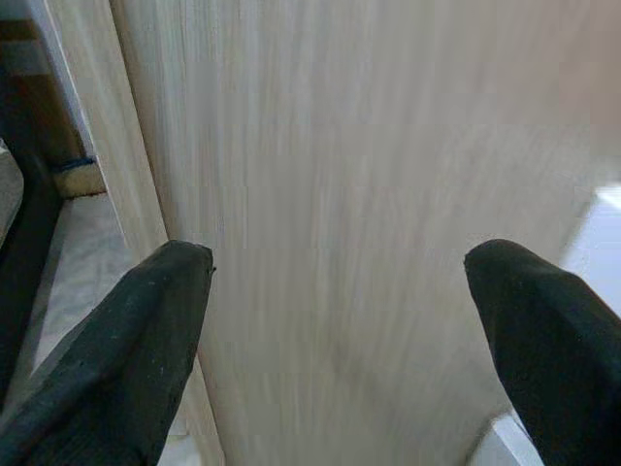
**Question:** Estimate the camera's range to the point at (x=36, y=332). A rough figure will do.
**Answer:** about 1.01 metres

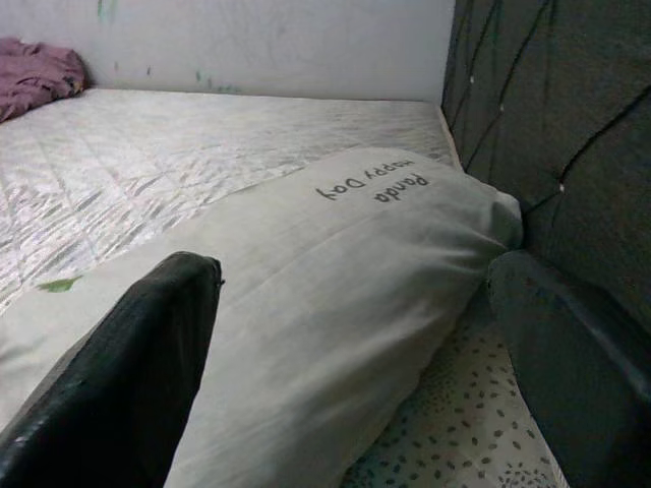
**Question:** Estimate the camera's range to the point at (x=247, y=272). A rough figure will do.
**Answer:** about 0.33 metres

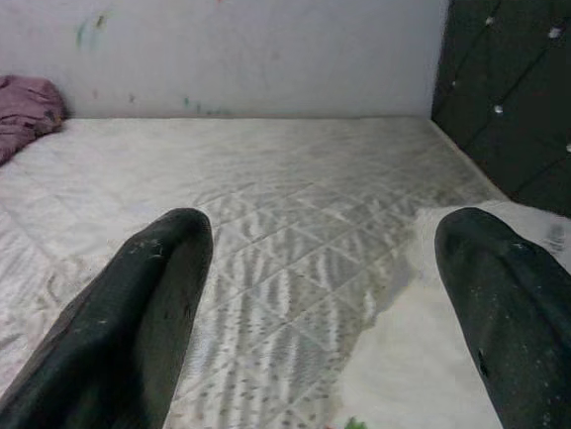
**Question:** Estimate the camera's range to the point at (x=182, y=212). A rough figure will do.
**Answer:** about 0.09 metres

